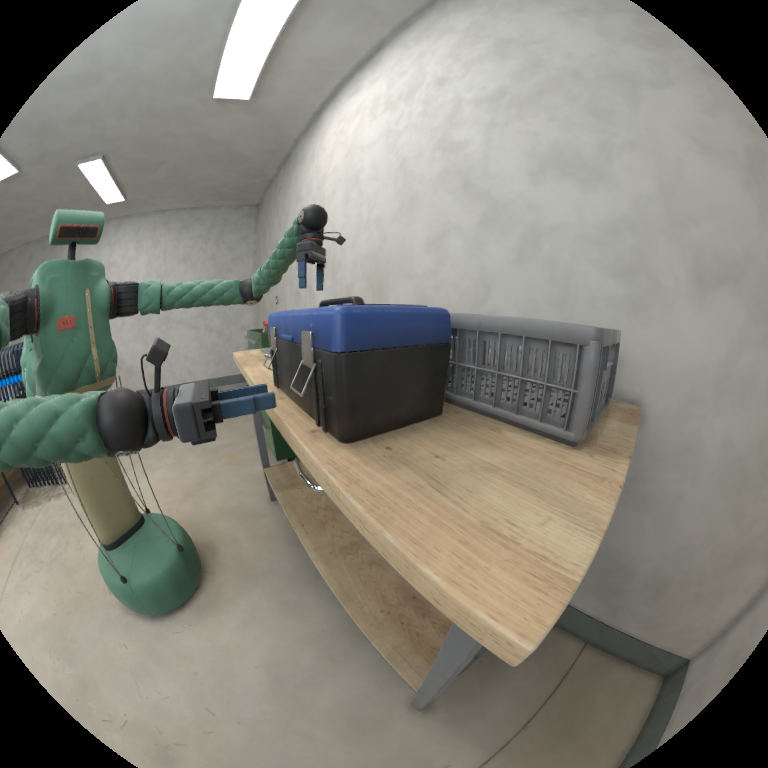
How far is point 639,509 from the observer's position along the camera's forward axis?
0.449 metres

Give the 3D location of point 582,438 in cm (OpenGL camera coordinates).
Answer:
(27.4, -7.5, -30.5)

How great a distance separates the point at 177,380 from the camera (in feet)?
11.547

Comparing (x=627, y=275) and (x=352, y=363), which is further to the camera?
(x=627, y=275)

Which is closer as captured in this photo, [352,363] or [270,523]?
[352,363]

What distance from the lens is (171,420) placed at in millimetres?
257

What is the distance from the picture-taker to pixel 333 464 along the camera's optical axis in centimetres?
30.9

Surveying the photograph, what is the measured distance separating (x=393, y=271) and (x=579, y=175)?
0.853m

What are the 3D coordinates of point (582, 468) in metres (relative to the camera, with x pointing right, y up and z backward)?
(0.246, -0.105, -0.268)

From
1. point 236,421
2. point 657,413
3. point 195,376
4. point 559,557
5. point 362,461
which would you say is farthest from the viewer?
point 195,376

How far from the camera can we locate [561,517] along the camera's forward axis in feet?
0.648

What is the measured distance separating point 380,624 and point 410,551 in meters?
0.696

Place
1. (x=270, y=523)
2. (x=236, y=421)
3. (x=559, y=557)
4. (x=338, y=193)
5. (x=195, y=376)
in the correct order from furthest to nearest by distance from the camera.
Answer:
(x=195, y=376)
(x=236, y=421)
(x=338, y=193)
(x=270, y=523)
(x=559, y=557)

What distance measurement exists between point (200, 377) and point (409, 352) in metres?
4.508

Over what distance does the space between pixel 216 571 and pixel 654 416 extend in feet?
5.558

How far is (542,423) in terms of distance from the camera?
35.2cm

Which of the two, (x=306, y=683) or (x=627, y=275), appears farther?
(x=306, y=683)

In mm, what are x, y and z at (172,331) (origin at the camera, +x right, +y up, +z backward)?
(-3274, 813, -3324)

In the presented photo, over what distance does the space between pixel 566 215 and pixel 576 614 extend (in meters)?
1.289

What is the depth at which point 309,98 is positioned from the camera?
1.322 metres

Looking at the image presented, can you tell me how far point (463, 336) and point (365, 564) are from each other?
0.827m

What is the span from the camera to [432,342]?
398mm

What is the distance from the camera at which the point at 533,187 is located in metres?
0.566
